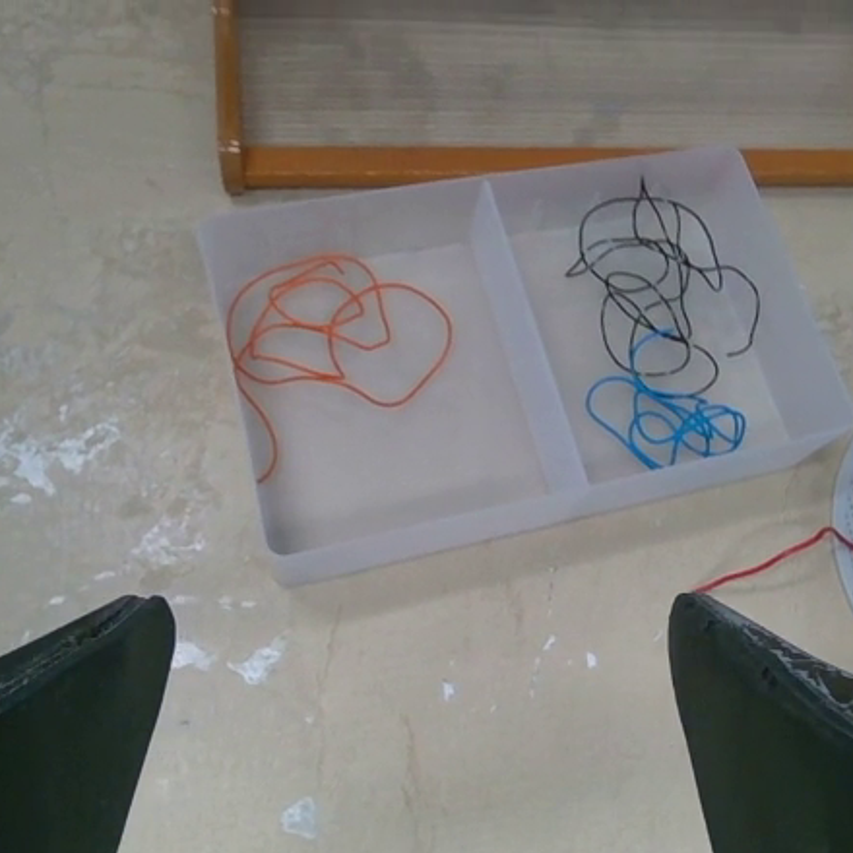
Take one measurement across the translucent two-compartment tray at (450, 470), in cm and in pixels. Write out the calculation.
Real size ≈ 29.3 cm
Edges: (239, 404), (794, 274)
Size in the image = √((794 − 239)² + (404 − 274)²) = 570 px
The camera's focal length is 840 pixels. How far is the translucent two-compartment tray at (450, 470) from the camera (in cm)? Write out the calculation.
Distance from the camera = focal length × real size / size in the image = 840 × 29.3 / 570 = 43.2 cm
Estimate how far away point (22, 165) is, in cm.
44.7
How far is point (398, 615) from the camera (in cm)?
39.8
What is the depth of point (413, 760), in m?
0.377
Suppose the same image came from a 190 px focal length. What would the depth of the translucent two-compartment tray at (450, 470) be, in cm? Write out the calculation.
Distance from the camera = focal length × real size / size in the image = 190 × 29.3 / 570 = 9.8 cm
